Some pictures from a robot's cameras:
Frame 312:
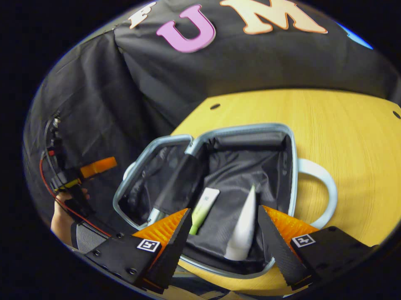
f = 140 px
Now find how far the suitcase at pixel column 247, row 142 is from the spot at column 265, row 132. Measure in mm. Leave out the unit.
47
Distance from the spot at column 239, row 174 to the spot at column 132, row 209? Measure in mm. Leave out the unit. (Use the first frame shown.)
301
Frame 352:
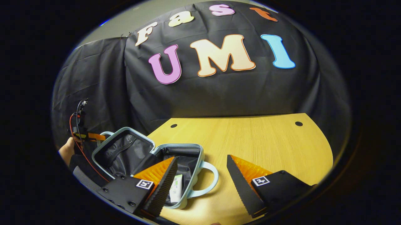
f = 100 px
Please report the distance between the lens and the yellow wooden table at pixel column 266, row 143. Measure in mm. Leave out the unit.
360
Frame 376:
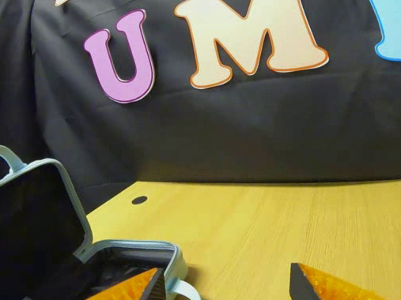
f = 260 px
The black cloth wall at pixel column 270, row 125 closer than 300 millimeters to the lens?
No
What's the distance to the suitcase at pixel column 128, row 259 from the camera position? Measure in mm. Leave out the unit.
429
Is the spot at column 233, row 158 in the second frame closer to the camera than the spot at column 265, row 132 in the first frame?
Yes
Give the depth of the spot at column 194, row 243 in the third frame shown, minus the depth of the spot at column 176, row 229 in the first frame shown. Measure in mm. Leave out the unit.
408
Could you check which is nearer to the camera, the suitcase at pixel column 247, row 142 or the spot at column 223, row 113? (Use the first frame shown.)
suitcase at pixel column 247, row 142
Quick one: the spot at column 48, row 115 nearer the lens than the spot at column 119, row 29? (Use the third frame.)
No
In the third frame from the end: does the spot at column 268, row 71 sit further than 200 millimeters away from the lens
Yes
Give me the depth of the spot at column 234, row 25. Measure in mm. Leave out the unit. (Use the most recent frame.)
559
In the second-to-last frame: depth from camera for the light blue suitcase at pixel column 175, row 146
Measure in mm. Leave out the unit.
383
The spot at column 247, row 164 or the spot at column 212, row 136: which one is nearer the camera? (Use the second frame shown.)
spot at column 247, row 164
